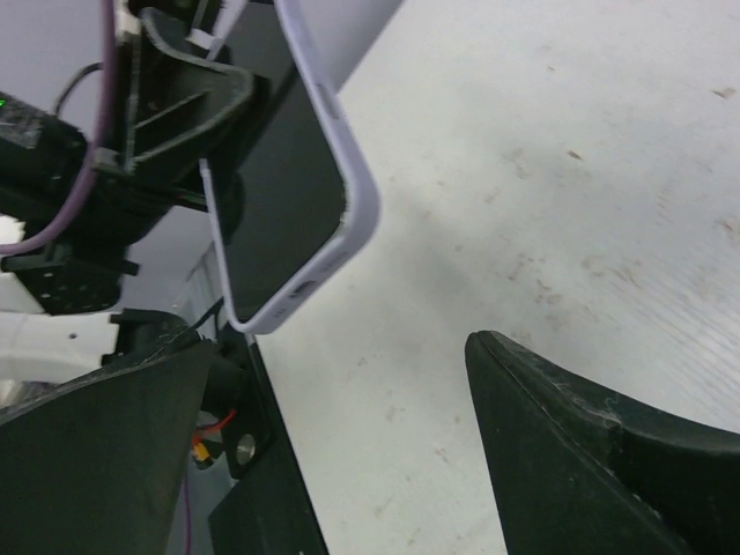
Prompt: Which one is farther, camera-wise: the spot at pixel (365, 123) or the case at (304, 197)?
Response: The spot at pixel (365, 123).

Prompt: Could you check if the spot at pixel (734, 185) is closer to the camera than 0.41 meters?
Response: Yes.

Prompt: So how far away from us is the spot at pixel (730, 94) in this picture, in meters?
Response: About 0.312 meters.

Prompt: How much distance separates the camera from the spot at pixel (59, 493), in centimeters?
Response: About 7.0 centimeters.

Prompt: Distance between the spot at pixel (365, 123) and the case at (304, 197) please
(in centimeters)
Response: About 47.4 centimeters.

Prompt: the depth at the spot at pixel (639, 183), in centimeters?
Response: About 33.1 centimeters.

